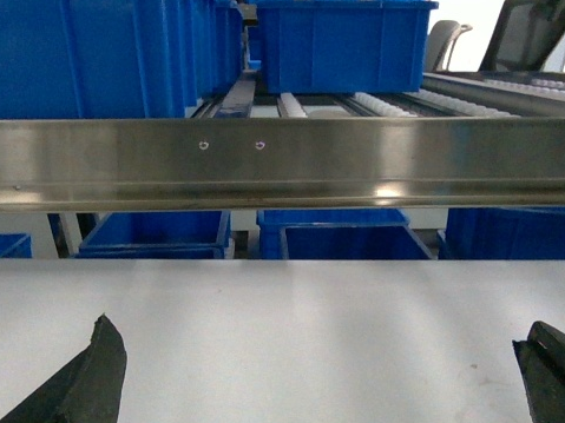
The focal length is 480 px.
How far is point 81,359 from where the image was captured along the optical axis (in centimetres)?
8.7

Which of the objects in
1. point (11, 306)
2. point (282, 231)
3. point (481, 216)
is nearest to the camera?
point (11, 306)

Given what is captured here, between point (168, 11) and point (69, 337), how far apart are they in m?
0.33

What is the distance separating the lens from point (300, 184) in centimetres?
51.3

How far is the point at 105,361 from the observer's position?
0.294 feet

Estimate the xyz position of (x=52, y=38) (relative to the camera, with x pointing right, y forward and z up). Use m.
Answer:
(-0.215, 0.456, 0.162)

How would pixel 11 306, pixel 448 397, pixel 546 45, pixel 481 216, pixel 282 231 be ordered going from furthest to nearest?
pixel 546 45, pixel 282 231, pixel 481 216, pixel 11 306, pixel 448 397

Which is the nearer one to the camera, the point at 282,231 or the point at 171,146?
the point at 171,146

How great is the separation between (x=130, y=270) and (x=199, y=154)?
0.17 meters

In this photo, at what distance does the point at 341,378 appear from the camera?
416 millimetres

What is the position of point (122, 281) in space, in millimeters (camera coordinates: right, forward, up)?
(-183, 542, -80)

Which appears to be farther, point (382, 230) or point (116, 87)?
point (382, 230)

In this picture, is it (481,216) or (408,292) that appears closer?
(408,292)

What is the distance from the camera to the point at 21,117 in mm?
486

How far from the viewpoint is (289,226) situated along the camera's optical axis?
3.974ft

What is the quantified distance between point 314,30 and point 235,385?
0.72 meters

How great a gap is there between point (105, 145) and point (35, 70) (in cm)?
9.4

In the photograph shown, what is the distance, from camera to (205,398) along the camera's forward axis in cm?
39.3

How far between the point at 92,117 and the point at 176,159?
0.305 feet

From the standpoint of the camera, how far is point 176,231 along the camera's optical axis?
4.879ft

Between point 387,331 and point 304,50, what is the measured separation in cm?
62.8

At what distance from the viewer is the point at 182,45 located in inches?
19.83

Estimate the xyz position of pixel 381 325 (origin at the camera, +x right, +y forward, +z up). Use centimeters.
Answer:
(10.1, 48.3, -11.7)
